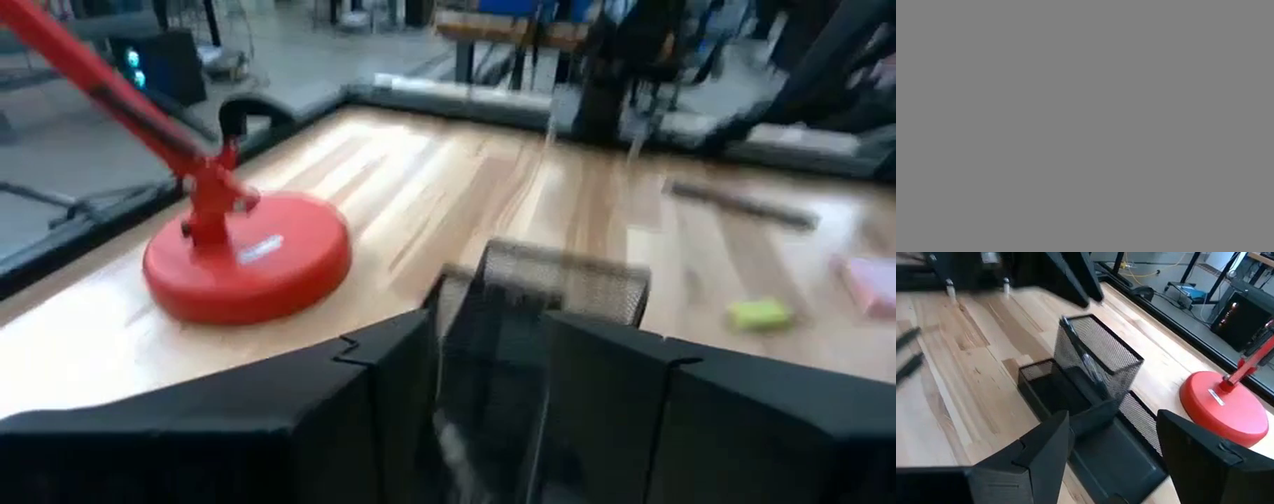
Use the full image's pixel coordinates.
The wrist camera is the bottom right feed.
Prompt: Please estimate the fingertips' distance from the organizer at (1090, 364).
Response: 6.2 inches

